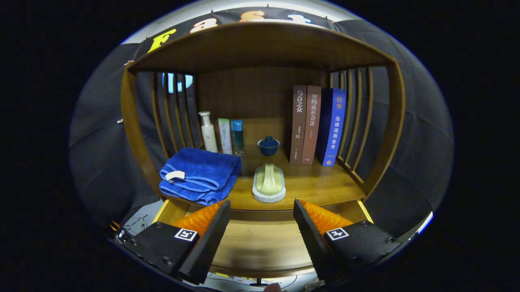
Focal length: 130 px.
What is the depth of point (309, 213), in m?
0.11
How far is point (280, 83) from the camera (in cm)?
43.5
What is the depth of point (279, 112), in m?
0.49
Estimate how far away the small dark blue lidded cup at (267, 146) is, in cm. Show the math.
Physical size ≈ 7.2 cm
Edge pixels: (260, 151), (277, 140)
Size in pixels = sqrt((277 - 260)^2 + (151 - 140)^2) = 20 px
Distance from the camera = focal length * physical size / size in pixels = 130 * 7.2 / 20 = 46.8 cm
